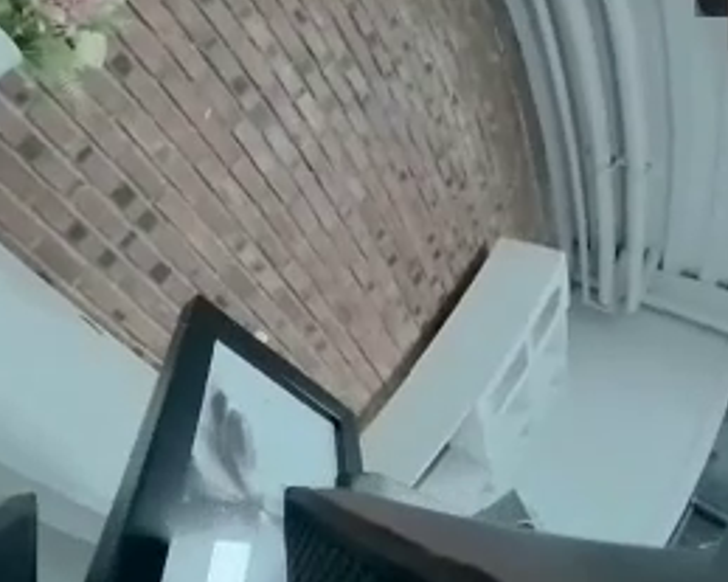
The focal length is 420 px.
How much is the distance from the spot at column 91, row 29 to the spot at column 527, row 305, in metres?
1.560 m.

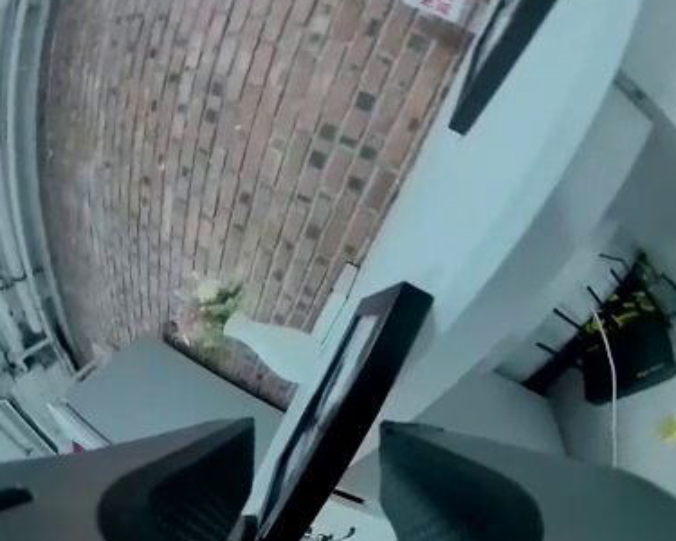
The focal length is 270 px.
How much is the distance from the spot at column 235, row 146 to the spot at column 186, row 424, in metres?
1.003 m.

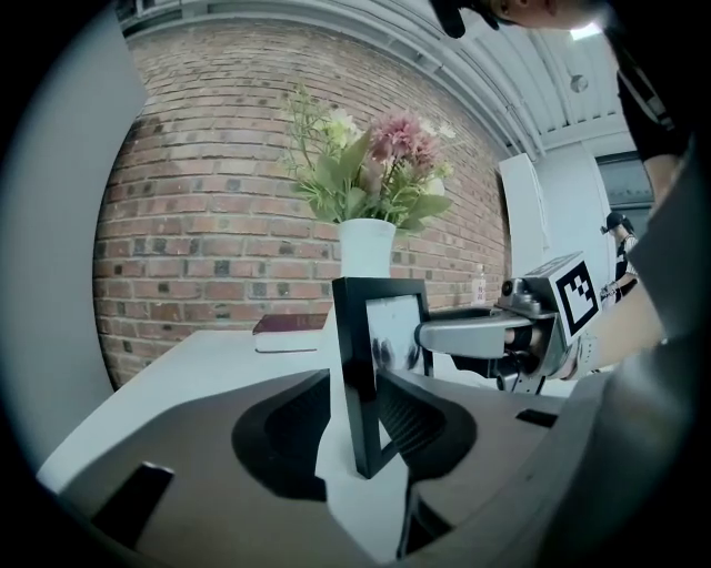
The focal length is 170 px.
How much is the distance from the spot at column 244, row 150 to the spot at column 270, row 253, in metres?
0.341 m.

